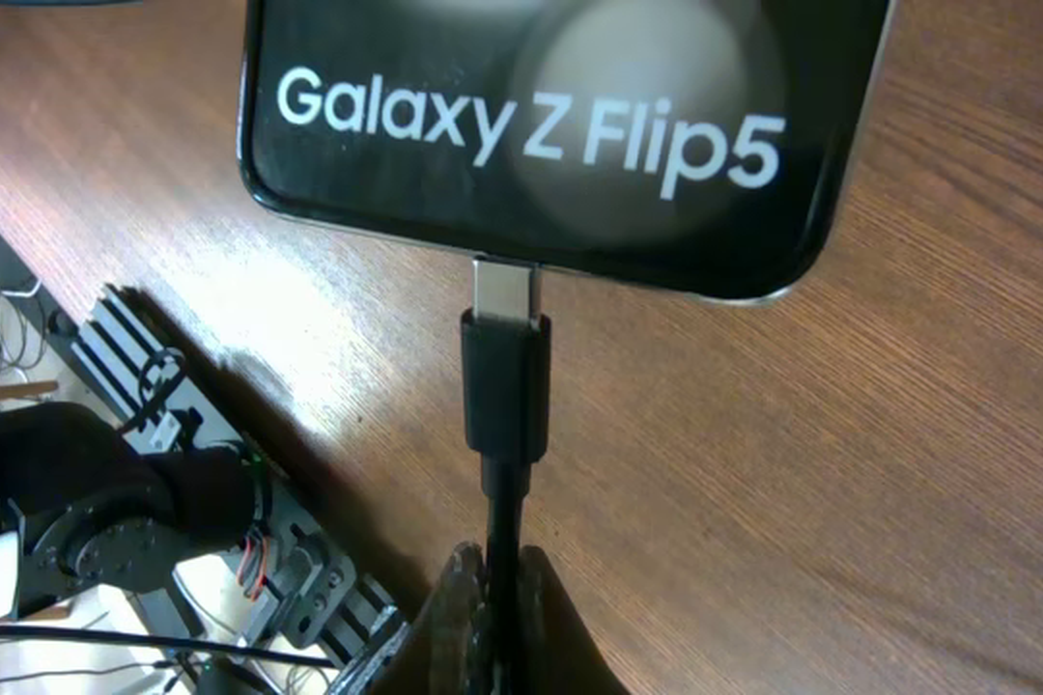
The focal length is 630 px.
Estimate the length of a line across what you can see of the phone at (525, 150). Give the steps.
Real span ≈ 6.9 cm
Endpoints: (240, 150), (850, 150)
Span in the image = 850 - 240 = 610 px
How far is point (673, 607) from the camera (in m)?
0.308
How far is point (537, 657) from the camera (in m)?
0.061
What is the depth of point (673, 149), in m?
0.063
